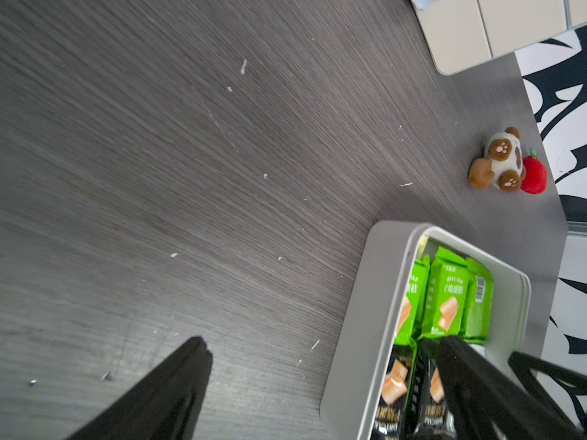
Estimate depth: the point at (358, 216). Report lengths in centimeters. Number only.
22.3
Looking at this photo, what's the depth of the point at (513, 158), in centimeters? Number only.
31.0
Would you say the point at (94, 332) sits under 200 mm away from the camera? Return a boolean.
true
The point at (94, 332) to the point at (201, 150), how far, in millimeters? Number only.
107
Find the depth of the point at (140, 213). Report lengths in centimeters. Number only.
14.3
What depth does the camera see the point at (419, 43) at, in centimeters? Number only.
24.9
